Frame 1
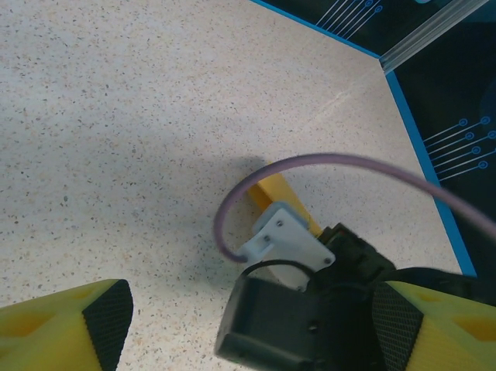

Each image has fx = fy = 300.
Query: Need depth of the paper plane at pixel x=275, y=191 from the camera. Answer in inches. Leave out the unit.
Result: 14.4
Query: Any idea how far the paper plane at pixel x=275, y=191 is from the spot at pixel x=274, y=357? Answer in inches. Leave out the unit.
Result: 8.4
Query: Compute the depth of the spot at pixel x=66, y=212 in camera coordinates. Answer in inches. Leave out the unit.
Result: 10.8
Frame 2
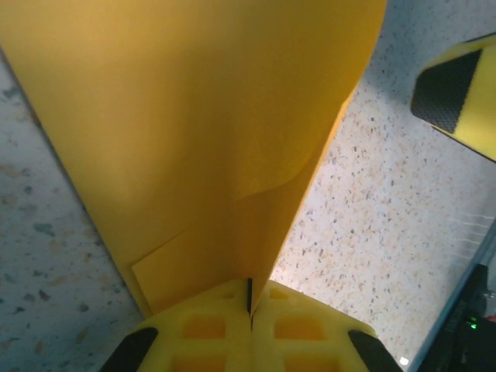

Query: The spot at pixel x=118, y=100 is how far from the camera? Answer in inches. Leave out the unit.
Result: 2.7
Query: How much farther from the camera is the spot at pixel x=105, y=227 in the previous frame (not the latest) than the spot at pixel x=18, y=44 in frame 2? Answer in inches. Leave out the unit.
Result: 9.1
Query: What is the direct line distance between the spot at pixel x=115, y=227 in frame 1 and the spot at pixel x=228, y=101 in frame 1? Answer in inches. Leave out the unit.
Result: 9.6
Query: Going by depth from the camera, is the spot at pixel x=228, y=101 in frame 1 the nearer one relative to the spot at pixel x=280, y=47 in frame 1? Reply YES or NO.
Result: YES
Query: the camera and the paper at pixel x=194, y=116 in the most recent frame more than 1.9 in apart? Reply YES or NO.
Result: YES
